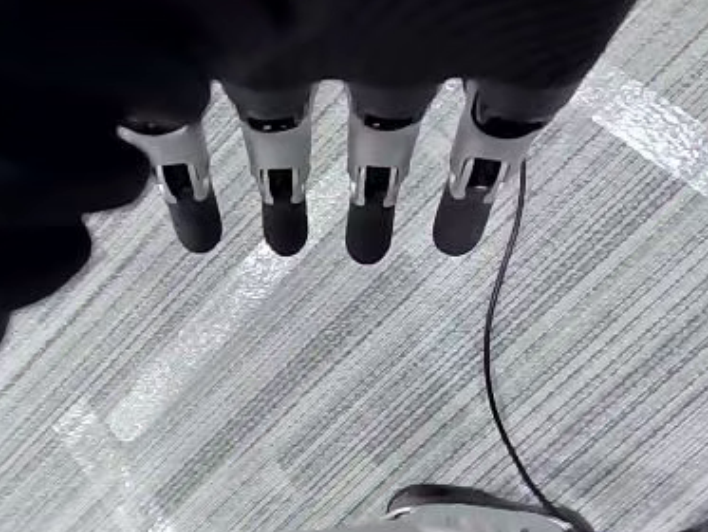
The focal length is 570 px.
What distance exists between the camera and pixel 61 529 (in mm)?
617

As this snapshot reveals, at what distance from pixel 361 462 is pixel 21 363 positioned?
0.462 metres

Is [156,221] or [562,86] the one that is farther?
[156,221]

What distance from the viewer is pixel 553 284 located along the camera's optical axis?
0.598 meters

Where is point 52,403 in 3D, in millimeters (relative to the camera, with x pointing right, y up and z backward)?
(-380, -171, -666)

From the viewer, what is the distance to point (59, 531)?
2.023ft

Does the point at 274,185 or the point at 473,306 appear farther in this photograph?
the point at 473,306

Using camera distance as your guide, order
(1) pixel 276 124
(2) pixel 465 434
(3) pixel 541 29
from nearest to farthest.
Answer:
(3) pixel 541 29 → (1) pixel 276 124 → (2) pixel 465 434

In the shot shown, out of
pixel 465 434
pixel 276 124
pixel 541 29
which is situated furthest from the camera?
pixel 465 434

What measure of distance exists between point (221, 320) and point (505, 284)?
1.018 ft

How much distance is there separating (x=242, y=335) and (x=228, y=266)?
85mm

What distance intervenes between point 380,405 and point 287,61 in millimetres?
539

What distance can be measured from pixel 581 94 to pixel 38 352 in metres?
0.693

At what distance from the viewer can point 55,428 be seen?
2.148ft

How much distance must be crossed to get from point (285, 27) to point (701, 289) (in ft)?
2.003

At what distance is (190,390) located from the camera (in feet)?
2.083

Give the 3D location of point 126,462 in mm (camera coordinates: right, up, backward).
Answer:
(-267, -230, -625)

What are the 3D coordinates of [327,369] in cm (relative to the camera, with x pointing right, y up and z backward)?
(-2.9, -11.2, -61.3)

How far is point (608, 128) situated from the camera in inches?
24.76

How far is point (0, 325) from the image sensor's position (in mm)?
60

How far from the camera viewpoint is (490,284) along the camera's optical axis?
60.7 centimetres

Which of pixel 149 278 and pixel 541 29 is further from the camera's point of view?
pixel 149 278

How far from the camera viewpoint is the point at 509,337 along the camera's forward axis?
59.4cm
